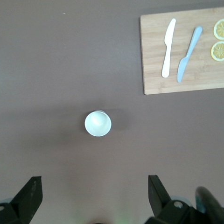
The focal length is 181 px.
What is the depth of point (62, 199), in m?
0.665
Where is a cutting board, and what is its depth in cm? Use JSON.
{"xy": [194, 70], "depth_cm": 56.6}
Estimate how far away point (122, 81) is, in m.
0.586
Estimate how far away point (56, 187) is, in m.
0.656
